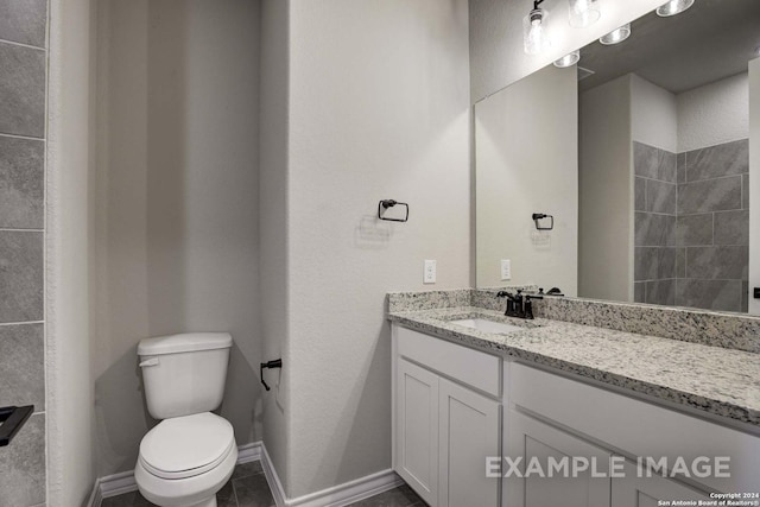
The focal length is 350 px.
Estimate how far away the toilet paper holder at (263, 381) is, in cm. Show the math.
Edges: (268, 360), (268, 391)
True span ≈ 14.7 cm
Span in the image = 391 − 360 = 31 px
Distance = focal length × true span ÷ span in the image = 350 × 14.7 ÷ 31 = 166.0 cm
